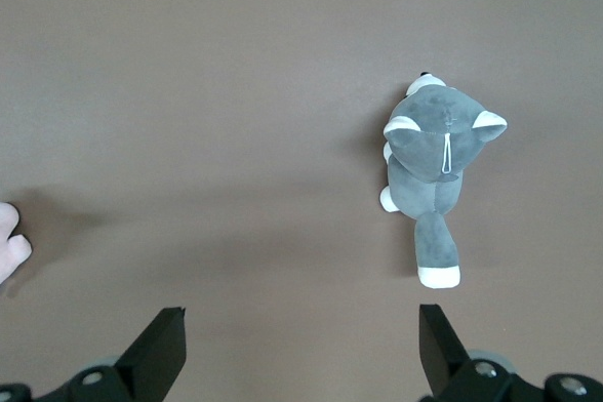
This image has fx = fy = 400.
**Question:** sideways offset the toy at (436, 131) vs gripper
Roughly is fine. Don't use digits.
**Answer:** right five inches

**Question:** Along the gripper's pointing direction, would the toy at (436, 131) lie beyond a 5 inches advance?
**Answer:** yes

